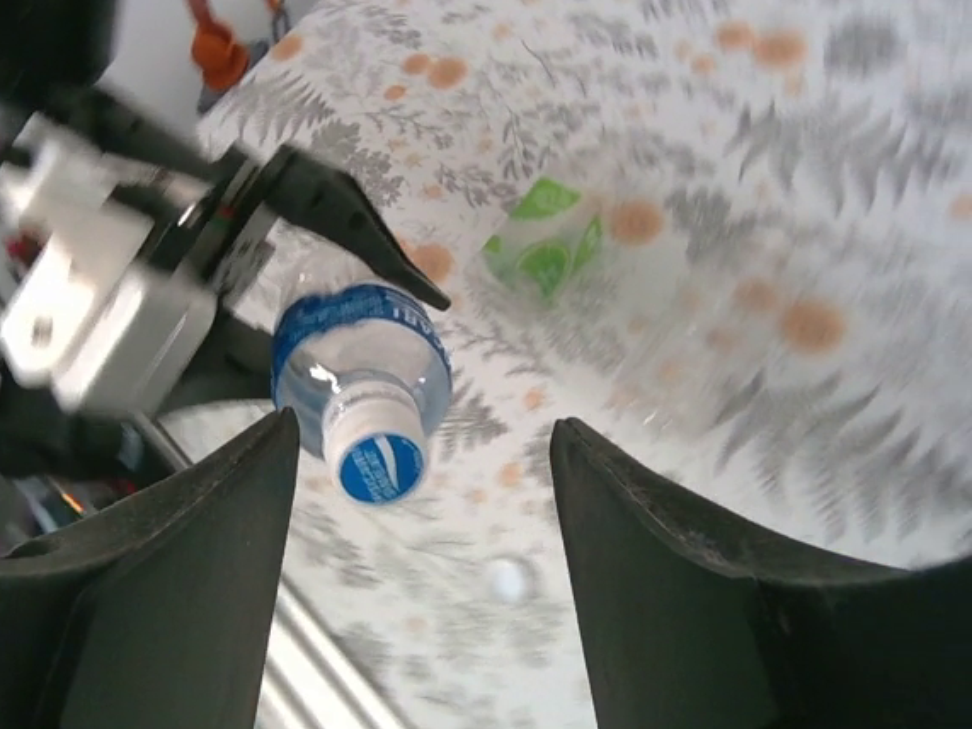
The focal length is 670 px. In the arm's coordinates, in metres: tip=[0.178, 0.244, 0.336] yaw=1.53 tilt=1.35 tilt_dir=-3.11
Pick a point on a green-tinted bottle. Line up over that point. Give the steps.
Green-tinted bottle: at (547, 244)
Where the gripper would land: (588, 594)
Offset right in the image ≈ 0.002 m
Offset up in the image ≈ 0.227 m
Image right, in the arm's axes = (cos(yaw), sin(yaw)) = (cos(1.53), sin(1.53)) = (0.041, 0.999)
Image up, in the arm's axes = (-sin(yaw), cos(yaw)) = (-0.999, 0.041)
Move = offset right · image right + offset up · image up = 0.002 · (0.041, 0.999) + 0.227 · (-0.999, 0.041) = (-0.227, 0.011) m
Target = tip + move = (0.178, 0.244) + (-0.227, 0.011) = (-0.049, 0.255) m
Distance to move = √((-0.227)² + 0.011²) = 0.227 m
Already lined up (within 0.02 m)? 0.227 ≥ 0.02, so no
